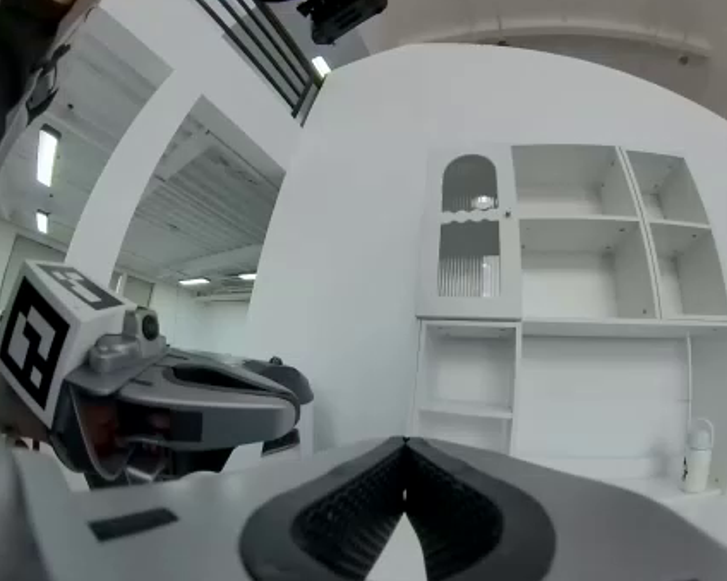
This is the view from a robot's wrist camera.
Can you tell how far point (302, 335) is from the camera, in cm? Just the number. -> 129.5
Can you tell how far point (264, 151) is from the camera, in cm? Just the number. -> 170.4
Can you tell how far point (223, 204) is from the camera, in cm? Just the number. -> 279.1
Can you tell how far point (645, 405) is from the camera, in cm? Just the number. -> 53.1
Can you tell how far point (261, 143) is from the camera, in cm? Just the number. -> 166.7
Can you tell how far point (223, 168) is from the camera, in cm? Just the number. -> 221.8
